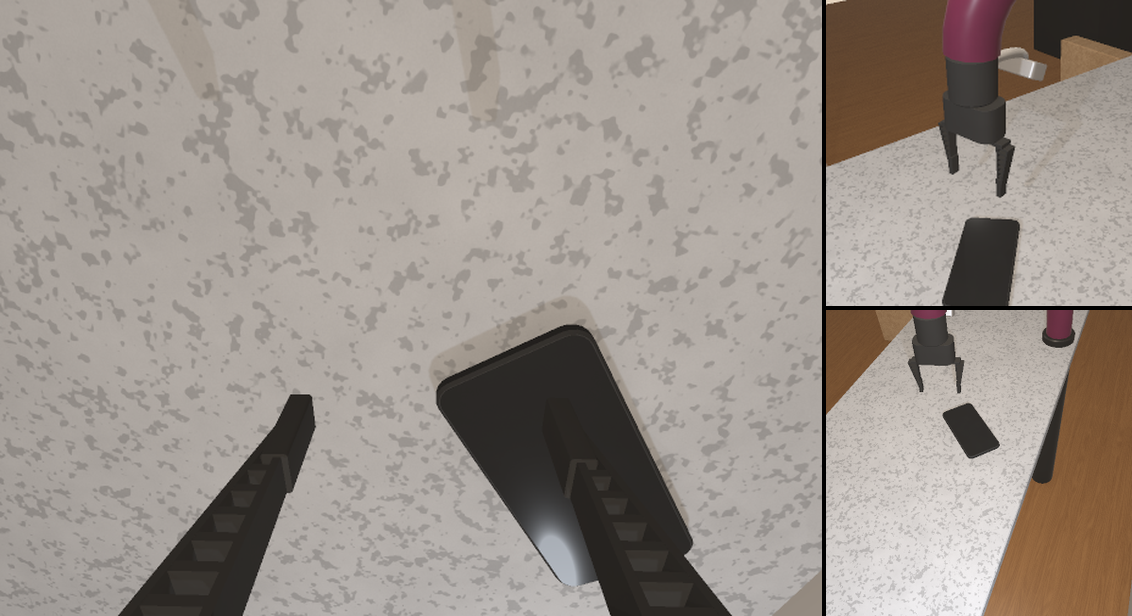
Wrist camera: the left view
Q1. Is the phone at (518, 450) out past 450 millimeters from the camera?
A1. No

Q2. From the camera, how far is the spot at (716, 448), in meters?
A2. 0.215 meters

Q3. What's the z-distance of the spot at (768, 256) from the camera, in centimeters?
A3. 17.4 centimeters

